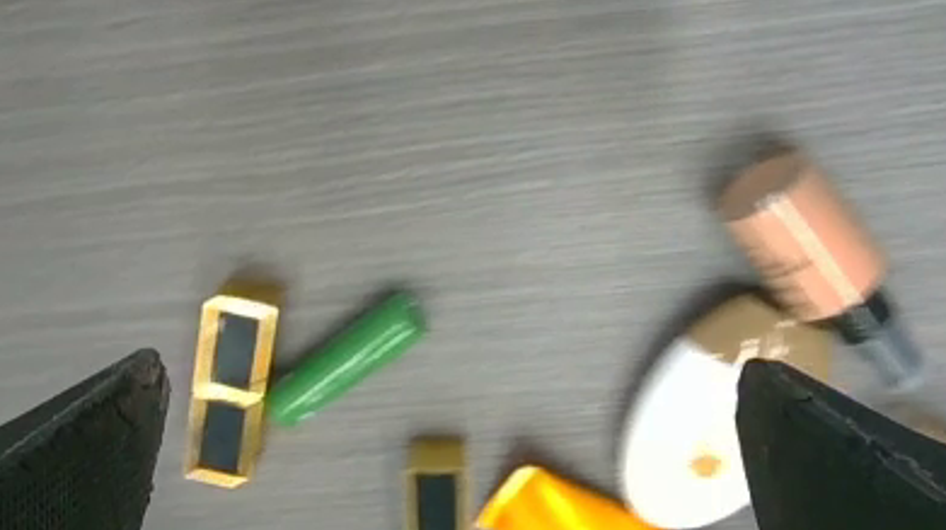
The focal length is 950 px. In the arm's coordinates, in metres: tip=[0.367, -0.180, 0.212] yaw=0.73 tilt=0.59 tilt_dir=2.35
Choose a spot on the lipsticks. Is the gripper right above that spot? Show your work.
Lipsticks: pixel (233, 390)
Spot straight below the gripper: (483, 147)
Offset right in the picture ≈ -0.091 m
Offset up in the picture ≈ -0.086 m
Picture right, in the arm's axes = (cos(yaw), sin(yaw)) = (cos(0.73), sin(0.73)) = (0.745, 0.667)
Picture up, in the arm's axes = (-sin(yaw), cos(yaw)) = (-0.667, 0.745)
Move = offset right × picture right + offset up × picture up = -0.091 × (0.745, 0.667) + (-0.086) × (-0.667, 0.745) = (-0.010, -0.125) m
Target = tip + move = (0.367, -0.180) + (-0.010, -0.125) = (0.357, -0.305) m
Length of the move = √((-0.010)² + (-0.125)²) = 0.125 m
Lined up (within 0.02 m)? 0.125 ≥ 0.02, so no
